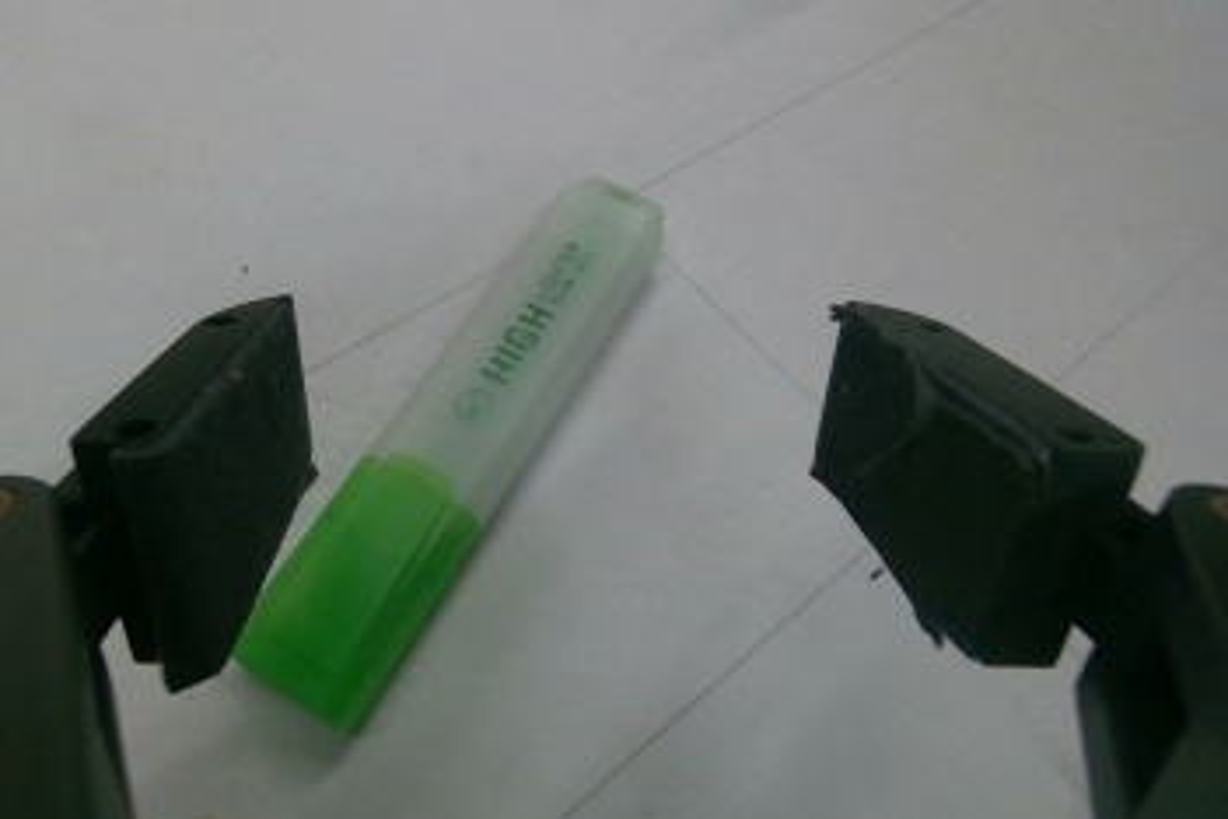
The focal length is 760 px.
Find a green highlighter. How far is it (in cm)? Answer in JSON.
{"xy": [351, 596], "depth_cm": 12.1}
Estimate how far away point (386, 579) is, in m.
0.122
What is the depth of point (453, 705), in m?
0.125
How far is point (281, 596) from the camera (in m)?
0.121
